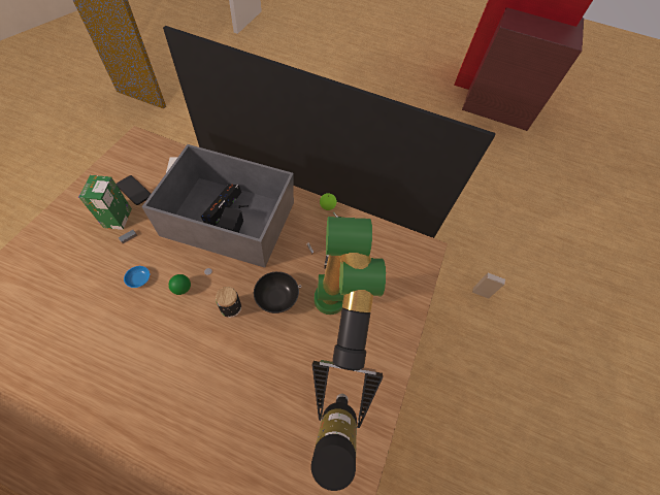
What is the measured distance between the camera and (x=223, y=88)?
1.662 meters

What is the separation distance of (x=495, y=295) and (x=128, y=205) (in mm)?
2003

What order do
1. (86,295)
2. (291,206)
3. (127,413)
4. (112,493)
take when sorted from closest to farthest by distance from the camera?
(112,493) → (127,413) → (86,295) → (291,206)

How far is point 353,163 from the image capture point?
1.719 meters

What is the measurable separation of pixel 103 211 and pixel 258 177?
0.523 m

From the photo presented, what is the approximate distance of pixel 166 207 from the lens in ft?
4.164

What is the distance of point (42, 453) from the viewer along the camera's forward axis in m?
0.934

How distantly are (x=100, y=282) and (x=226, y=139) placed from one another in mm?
1046

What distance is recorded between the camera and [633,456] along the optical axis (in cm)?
180.2

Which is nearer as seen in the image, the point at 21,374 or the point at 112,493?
the point at 112,493

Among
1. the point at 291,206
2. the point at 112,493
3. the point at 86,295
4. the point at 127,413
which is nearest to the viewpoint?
the point at 112,493

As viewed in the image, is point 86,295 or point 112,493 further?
point 86,295

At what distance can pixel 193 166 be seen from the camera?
136.8 centimetres

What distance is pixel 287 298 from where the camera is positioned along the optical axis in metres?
1.201

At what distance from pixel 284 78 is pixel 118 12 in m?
1.564

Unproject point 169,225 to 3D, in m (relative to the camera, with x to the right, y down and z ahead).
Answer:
(-0.529, -0.073, 1.196)

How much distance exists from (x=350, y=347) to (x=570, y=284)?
2146mm

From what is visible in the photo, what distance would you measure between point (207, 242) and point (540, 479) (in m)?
1.865

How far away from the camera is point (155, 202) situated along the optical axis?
3.919 ft

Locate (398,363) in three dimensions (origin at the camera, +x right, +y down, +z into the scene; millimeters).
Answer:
(212, 359, 1123)

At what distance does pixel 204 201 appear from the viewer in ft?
4.529

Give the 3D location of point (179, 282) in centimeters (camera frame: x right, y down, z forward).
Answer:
(-47.0, 10.8, 113.8)
